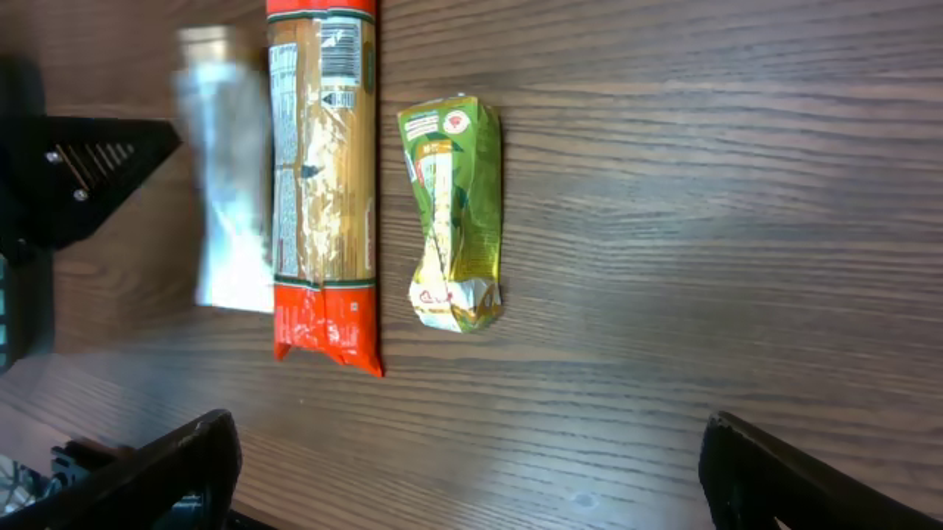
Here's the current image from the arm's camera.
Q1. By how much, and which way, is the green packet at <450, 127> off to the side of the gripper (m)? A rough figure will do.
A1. left by 0.01 metres

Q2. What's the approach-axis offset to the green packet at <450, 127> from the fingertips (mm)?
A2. approx. 209 millimetres

